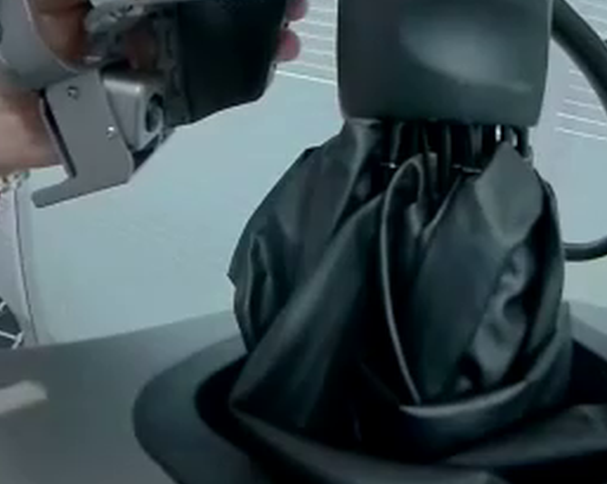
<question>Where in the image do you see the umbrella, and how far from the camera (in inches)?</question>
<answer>(402, 289), 2.9 inches</answer>
